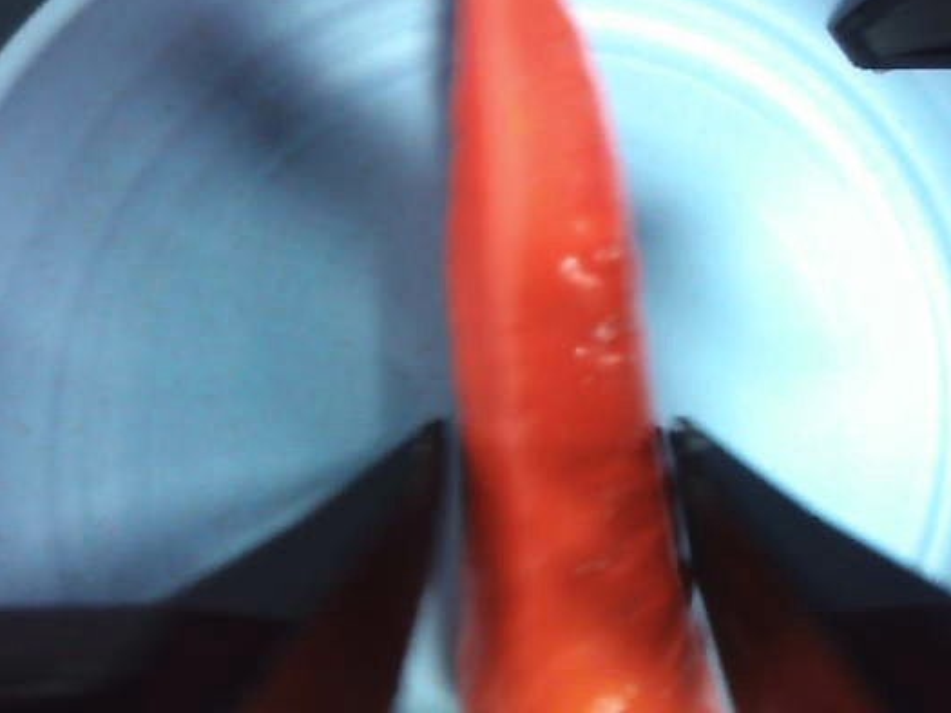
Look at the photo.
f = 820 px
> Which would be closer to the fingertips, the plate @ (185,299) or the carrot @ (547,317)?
carrot
